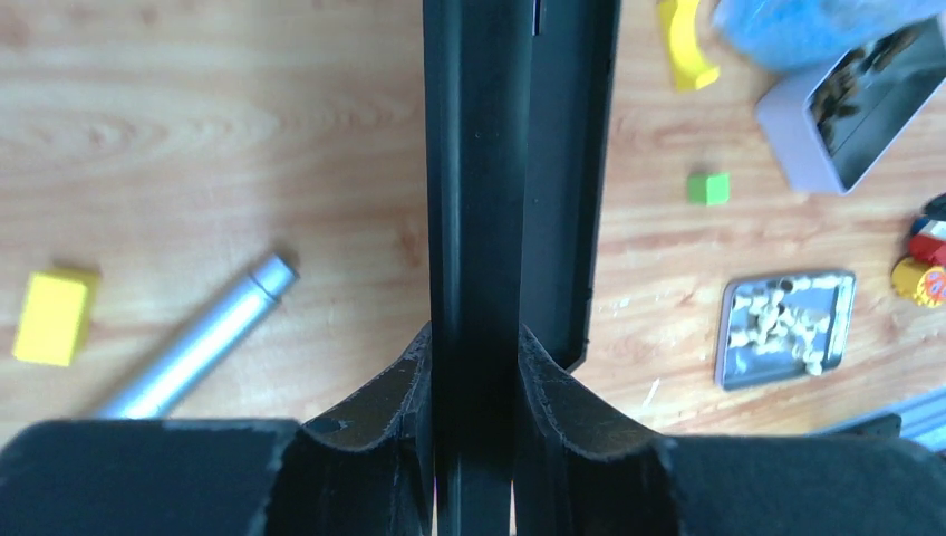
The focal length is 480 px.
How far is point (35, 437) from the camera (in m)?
0.034
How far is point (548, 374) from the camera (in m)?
0.099
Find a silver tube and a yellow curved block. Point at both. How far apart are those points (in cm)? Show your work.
Silver tube: at (199, 348), depth ~ 29.9 cm
Yellow curved block: at (694, 72), depth ~ 40.6 cm
Offset across the image ~ 41.8 cm
Depth offset = 40.6 - 29.9 = 10.7 cm
Total distance = sqrt(offset across the image**2 + depth offset**2) = sqrt(41.8**2 + 10.7**2) = 43.1 cm
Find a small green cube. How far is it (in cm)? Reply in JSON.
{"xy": [707, 184], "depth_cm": 43.0}
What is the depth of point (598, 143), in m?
0.355
